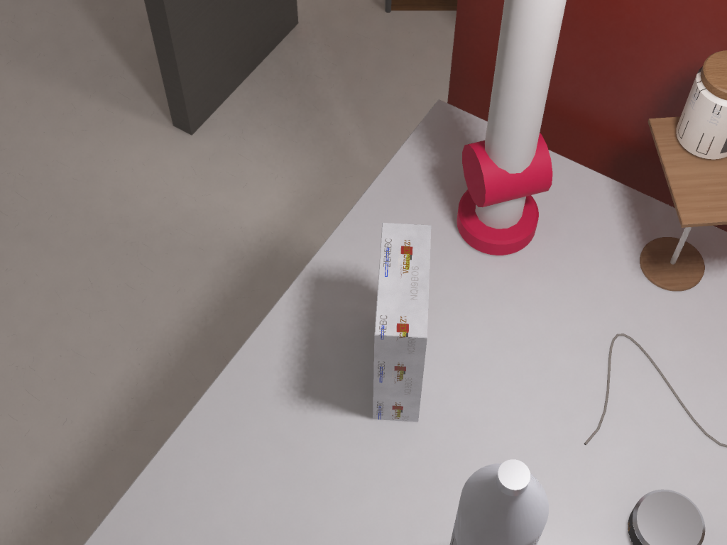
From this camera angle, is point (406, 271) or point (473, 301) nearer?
point (406, 271)

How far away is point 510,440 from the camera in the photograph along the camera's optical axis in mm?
1308

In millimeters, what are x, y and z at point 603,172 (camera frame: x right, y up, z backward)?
(379, 158, -1625)

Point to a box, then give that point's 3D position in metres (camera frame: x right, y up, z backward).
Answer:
[401, 321], at (0.042, -0.054, -1.149)

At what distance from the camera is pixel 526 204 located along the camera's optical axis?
1.469 m

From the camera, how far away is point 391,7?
265.7cm

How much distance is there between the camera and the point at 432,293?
1428mm

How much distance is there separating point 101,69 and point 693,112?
5.619ft

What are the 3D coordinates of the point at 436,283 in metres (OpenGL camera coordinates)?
(0.103, -0.015, -1.437)

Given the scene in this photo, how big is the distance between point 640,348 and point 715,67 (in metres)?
0.388

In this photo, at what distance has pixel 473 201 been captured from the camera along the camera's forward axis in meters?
1.472

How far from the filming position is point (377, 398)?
4.171 ft

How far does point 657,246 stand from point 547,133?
279 millimetres

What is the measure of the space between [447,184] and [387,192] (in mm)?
92

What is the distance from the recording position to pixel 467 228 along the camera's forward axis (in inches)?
57.03

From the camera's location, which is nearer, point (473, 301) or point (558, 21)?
point (558, 21)

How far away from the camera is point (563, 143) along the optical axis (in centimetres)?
162.7

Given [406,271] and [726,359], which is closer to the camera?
[406,271]
